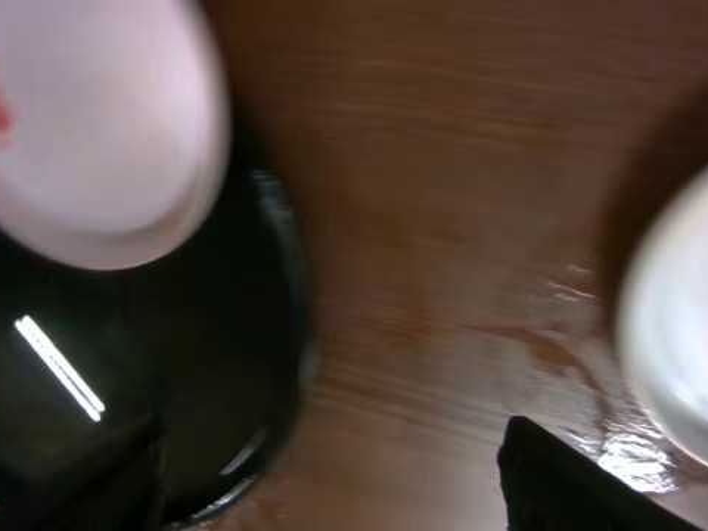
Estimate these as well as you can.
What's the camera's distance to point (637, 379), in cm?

26.2 centimeters

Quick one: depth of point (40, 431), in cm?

34.7 centimeters

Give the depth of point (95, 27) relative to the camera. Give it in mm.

247 millimeters

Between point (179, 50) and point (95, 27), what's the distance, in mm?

49 millimeters

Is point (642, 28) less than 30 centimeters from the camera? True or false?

true

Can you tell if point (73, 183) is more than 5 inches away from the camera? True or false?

true

